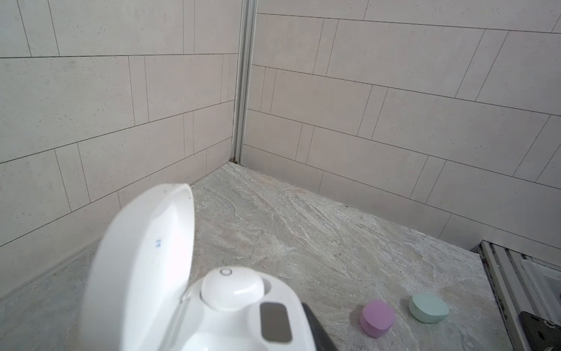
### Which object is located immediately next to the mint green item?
A small purple object is next to the mint green item.

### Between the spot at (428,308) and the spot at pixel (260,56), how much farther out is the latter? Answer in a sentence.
It's 29.4 cm farther away.

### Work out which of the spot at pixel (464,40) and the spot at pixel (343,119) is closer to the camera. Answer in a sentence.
That would be the spot at pixel (464,40).

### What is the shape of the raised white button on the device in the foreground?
Round, with a domed top.

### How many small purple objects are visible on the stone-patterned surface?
There is one small purple object on the surface.

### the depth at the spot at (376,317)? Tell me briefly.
Estimated at 43.7 cm.

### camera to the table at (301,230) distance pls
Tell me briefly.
Roughly 62.3 cm from the viewpoint.

